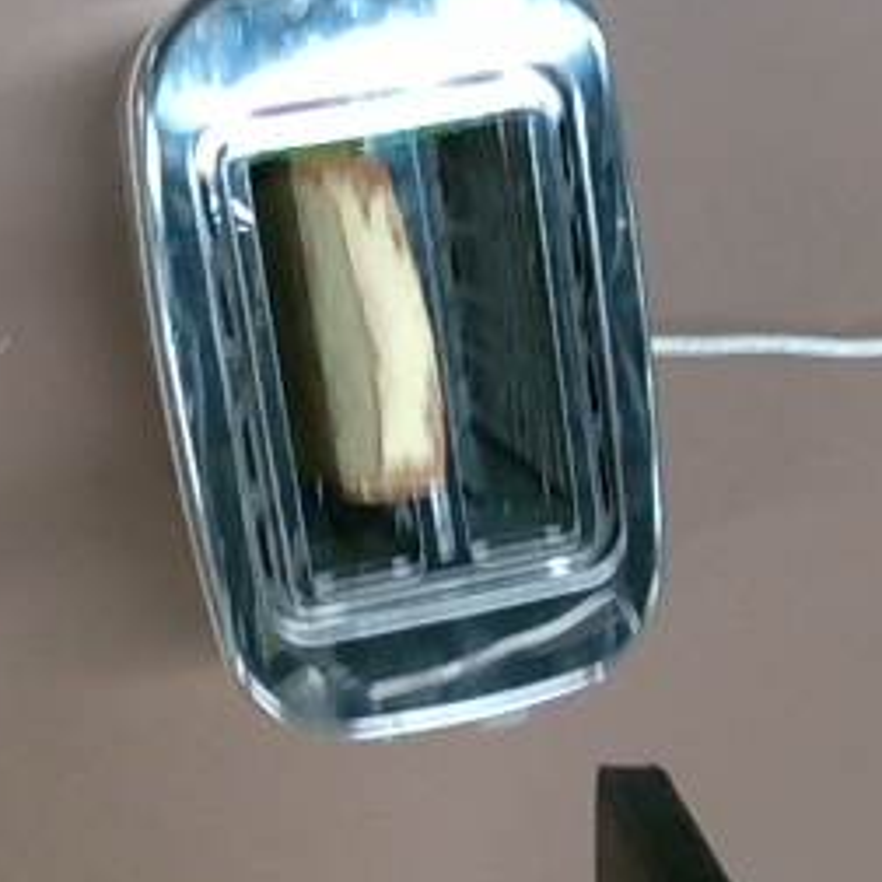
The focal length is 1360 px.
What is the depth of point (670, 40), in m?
0.610
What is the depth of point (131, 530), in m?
0.603
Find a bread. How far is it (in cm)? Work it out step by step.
Pixel: (362, 369)
Endpoints: (328, 155), (382, 501)
Size in pixels = √((382 - 328)² + (501 - 155)²) = 350 px
Actual size ≈ 10.9 cm
Depth = focal length · actual size / size in pixels = 1360 · 10.9 / 350 = 42.4 cm
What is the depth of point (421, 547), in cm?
44.0
